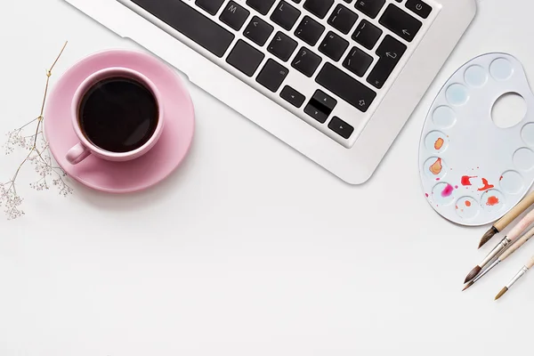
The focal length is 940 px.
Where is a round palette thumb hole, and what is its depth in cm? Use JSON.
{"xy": [508, 110], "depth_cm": 68.8}
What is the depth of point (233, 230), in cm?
68.7
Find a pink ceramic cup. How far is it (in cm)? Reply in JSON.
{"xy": [92, 148], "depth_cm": 63.1}
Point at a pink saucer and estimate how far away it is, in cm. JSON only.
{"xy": [135, 167], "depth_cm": 66.5}
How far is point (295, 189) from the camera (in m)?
0.691
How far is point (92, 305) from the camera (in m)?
0.677
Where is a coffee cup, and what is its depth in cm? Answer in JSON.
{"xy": [116, 116], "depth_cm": 64.8}
